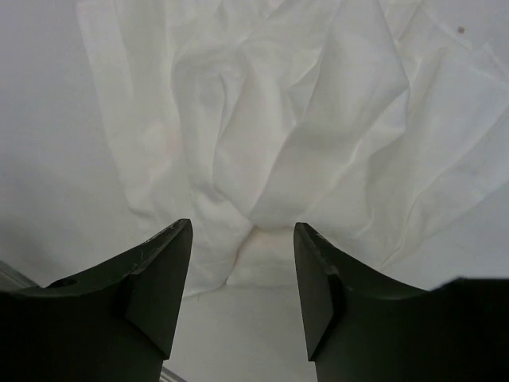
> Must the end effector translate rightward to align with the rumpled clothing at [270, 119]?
Yes
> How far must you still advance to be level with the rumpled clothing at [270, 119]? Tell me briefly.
Roughly 198 mm.
